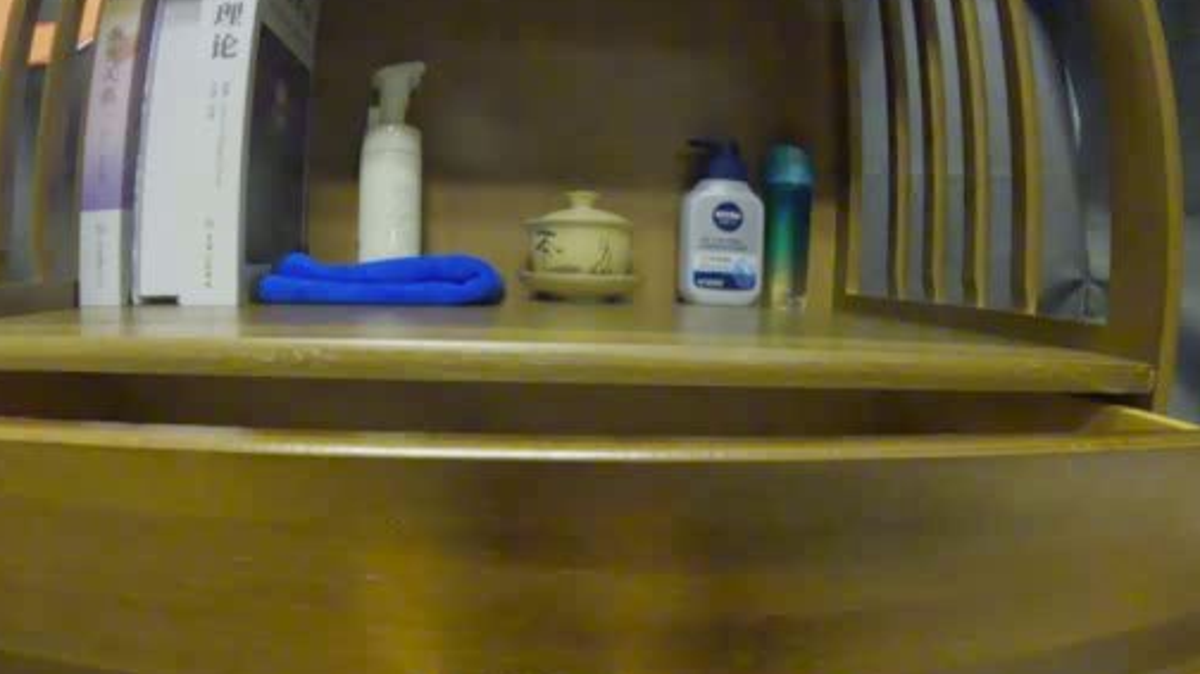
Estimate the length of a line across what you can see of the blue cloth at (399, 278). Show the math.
True span ≈ 13.8 cm
Opposite edges: (263, 278), (501, 278)
Apparent span = 501 - 263 = 238 px
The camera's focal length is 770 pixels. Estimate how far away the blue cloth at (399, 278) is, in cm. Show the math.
Distance = focal length * true span / apparent span = 770 * 13.8 / 238 = 44.6 cm
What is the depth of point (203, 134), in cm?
38.1
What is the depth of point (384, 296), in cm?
42.4
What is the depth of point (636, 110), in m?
0.552
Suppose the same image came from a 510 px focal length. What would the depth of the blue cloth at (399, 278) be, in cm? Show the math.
Distance = focal length * true span / apparent span = 510 * 13.8 / 238 = 29.6 cm
